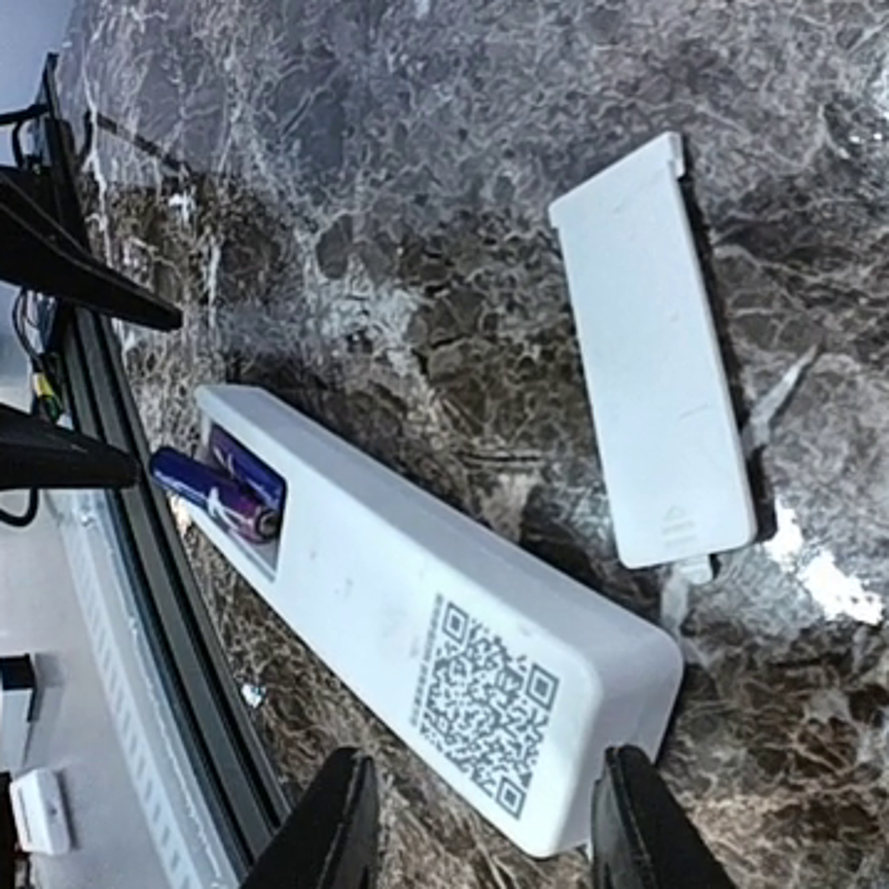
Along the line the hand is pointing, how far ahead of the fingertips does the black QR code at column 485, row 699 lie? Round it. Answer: Around 2 centimeters forward.
